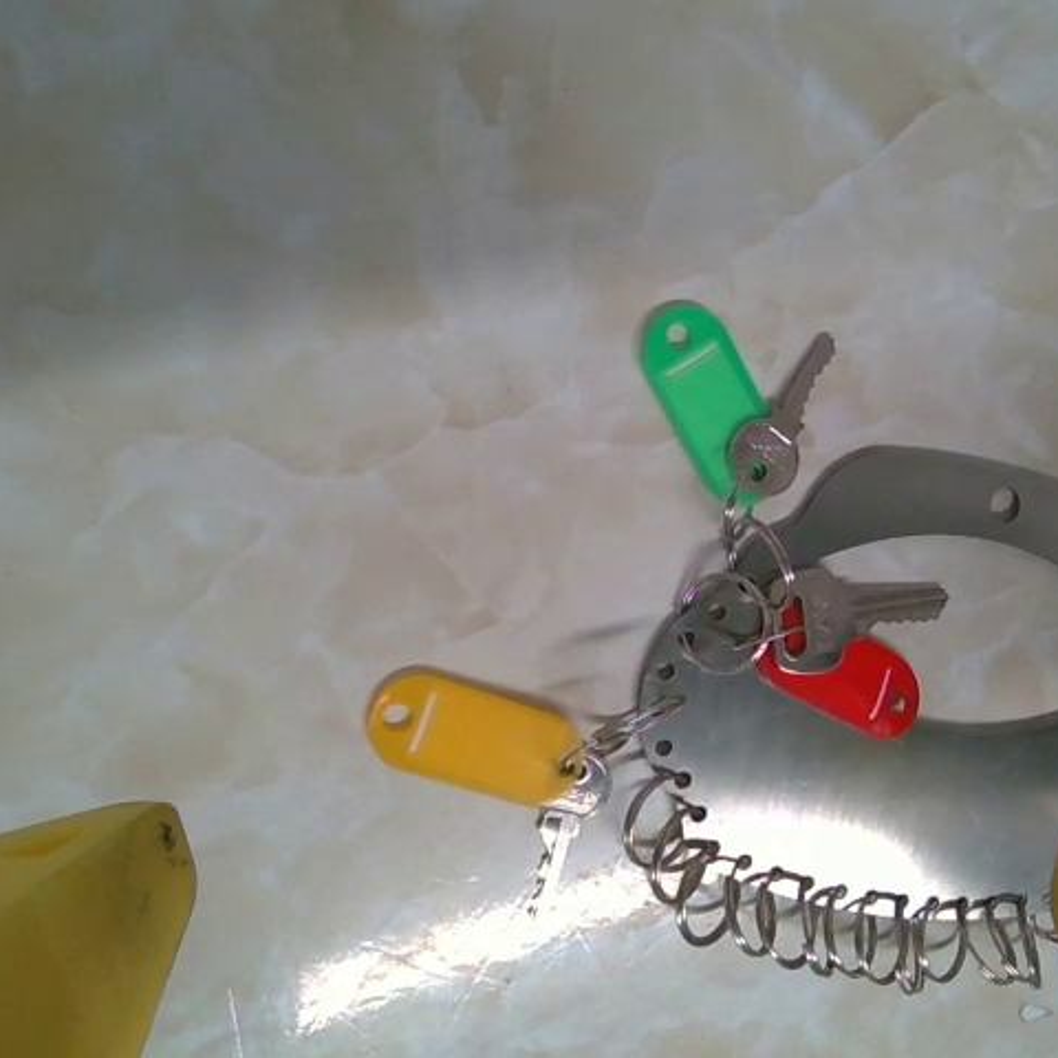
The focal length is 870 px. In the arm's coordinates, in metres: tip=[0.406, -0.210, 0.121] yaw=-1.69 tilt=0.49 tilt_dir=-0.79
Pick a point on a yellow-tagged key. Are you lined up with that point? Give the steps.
Yellow-tagged key: at (472, 735)
Going straight down, the gripper lands at: (473, 657)
Offset right in the image ≈ -0.001 m
Offset up in the image ≈ -0.017 m
Image right, in the arm's axes = (cos(yaw), sin(yaw)) = (cos(-1.69), sin(-1.69)) = (-0.119, -0.993)
Image up, in the arm's axes = (-sin(yaw), cos(yaw)) = (0.993, -0.119)
Move = offset right · image right + offset up · image up = -0.001 · (-0.119, -0.993) + (-0.017) · (0.993, -0.119) = (-0.017, 0.003) m
Goal = tip + move = (0.406, -0.210) + (-0.017, 0.003) = (0.389, -0.207) m
Distance to move = √((-0.017)² + 0.003²) = 0.017 m
Lined up (within 0.02 m)? 0.017 < 0.02, so yes
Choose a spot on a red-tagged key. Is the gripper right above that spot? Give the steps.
Red-tagged key: at (840, 673)
Going straight down, the gripper lands at: (473, 657)
Offset right in the image ≈ 0.089 m
Offset up in the image ≈ -0.008 m
Image right, in the arm's axes = (cos(yaw), sin(yaw)) = (cos(-1.69), sin(-1.69)) = (-0.119, -0.993)
Image up, in the arm's axes = (-sin(yaw), cos(yaw)) = (0.993, -0.119)
Move = offset right · image right + offset up · image up = 0.089 · (-0.119, -0.993) + (-0.008) · (0.993, -0.119) = (-0.019, -0.087) m
Goal = tip + move = (0.406, -0.210) + (-0.019, -0.087) = (0.387, -0.297) m
Distance to move = √((-0.019)² + (-0.087)²) = 0.089 m
Lined up (within 0.02 m)? 0.089 ≥ 0.02, so no
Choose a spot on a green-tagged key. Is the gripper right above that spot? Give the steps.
Green-tagged key: at (702, 395)
Going straight down, the gripper lands at: (473, 657)
Offset right in the image ≈ 0.051 m
Offset up in the image ≈ 0.059 m
Image right, in the arm's axes = (cos(yaw), sin(yaw)) = (cos(-1.69), sin(-1.69)) = (-0.119, -0.993)
Image up, in the arm's axes = (-sin(yaw), cos(yaw)) = (0.993, -0.119)
Move = offset right · image right + offset up · image up = 0.051 · (-0.119, -0.993) + 0.059 · (0.993, -0.119) = (0.053, -0.058) m
Goal = tip + move = (0.406, -0.210) + (0.053, -0.058) = (0.459, -0.268) m
Distance to move = √(0.053² + (-0.058)²) = 0.079 m
Lined up (within 0.02 m)? 0.079 ≥ 0.02, so no
